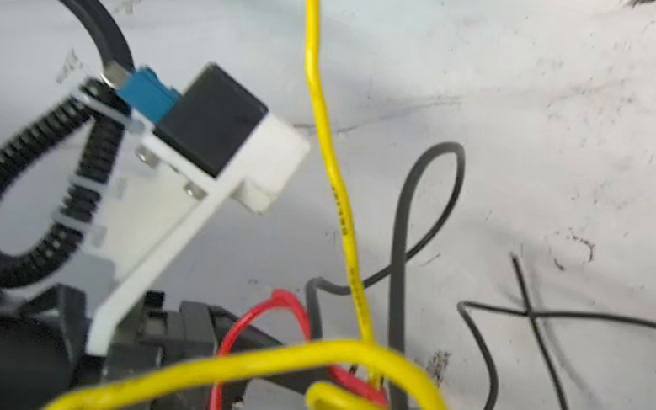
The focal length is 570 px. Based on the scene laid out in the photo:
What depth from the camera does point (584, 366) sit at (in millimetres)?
244

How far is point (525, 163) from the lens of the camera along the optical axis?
0.957 feet

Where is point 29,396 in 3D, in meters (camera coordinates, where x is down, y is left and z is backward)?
(0.049, 0.079, -0.192)

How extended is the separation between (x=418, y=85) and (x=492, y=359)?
15.8cm

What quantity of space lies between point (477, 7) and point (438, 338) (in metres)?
0.197

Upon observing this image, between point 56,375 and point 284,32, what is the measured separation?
25.8 centimetres

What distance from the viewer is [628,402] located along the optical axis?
0.231 m

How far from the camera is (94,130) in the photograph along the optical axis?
7.77 inches

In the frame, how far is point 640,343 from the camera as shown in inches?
9.35

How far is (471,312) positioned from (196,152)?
15.2 centimetres

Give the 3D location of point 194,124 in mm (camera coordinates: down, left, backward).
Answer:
(-24, 38, -190)

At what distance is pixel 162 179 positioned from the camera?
7.69 inches

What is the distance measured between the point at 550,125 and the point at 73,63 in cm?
34.1

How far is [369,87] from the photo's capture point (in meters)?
0.352

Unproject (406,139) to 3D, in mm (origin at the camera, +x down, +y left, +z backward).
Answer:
(-36, -47, -327)

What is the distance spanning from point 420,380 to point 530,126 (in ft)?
0.777

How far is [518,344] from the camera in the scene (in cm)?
25.9

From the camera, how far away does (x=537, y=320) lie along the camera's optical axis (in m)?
0.260
